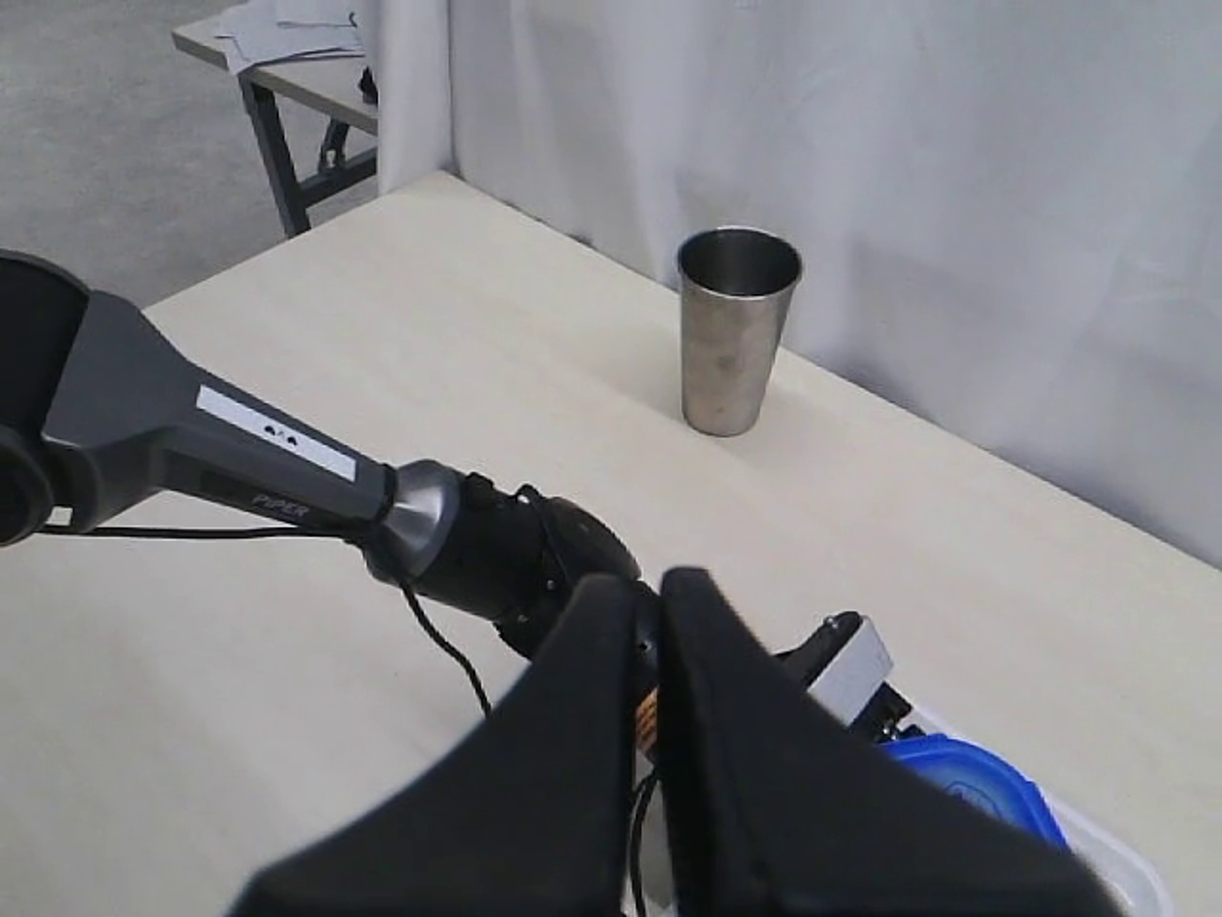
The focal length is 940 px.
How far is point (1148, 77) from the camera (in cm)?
54.0
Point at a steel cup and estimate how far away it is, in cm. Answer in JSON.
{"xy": [736, 331], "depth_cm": 65.5}
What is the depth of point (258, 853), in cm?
50.6
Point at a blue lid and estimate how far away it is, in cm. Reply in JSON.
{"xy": [965, 780], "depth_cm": 35.7}
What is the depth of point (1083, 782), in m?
0.542
